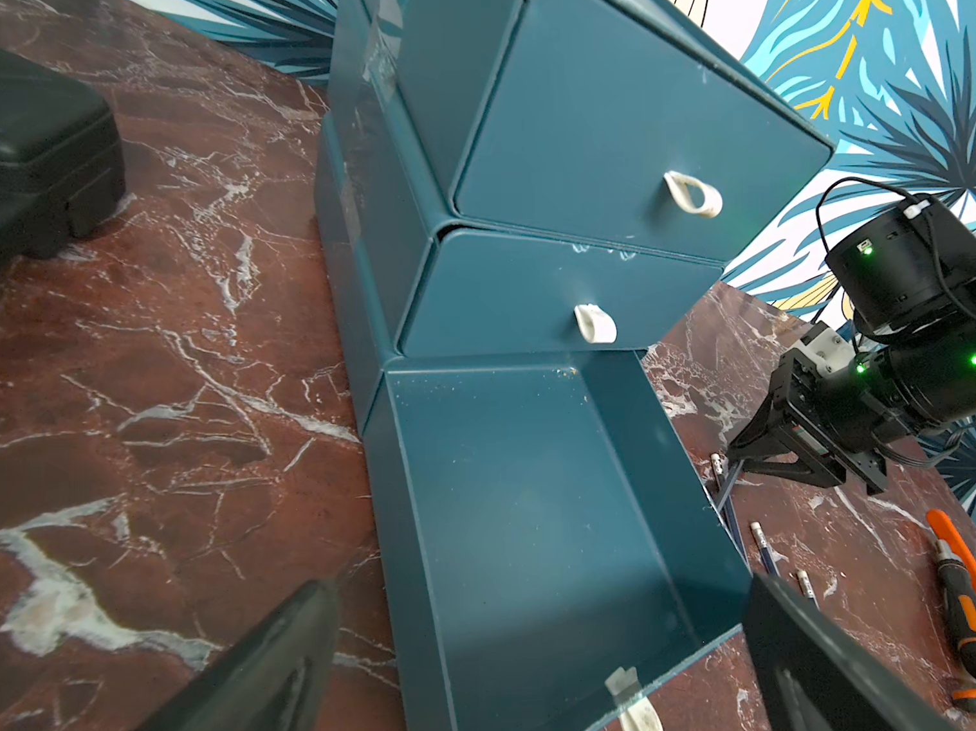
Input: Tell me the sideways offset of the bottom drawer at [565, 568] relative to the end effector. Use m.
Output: Right by 0.014 m
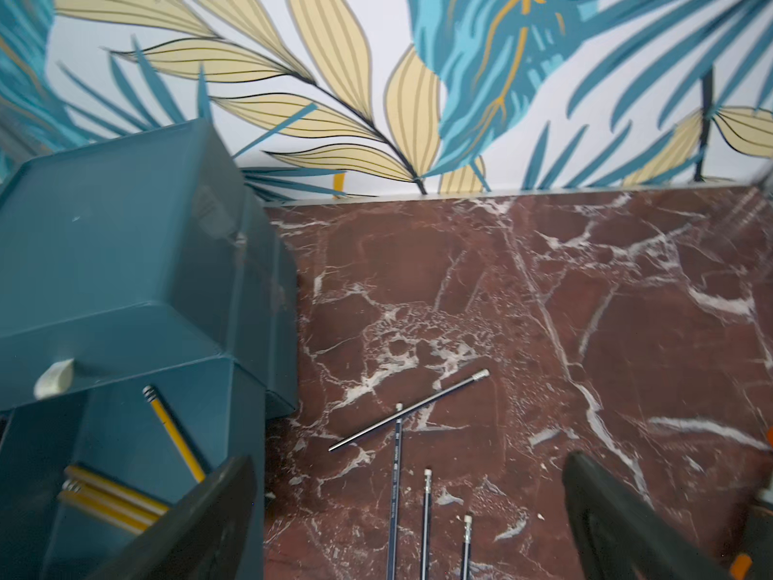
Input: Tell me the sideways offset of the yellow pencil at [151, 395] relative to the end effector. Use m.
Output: Left by 0.247 m
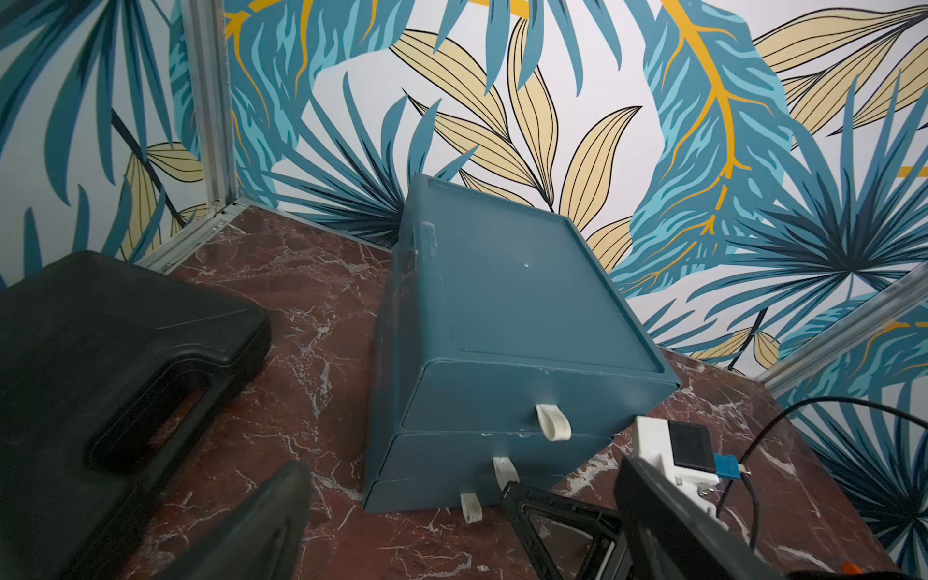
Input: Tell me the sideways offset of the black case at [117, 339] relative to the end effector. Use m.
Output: Left by 0.287 m
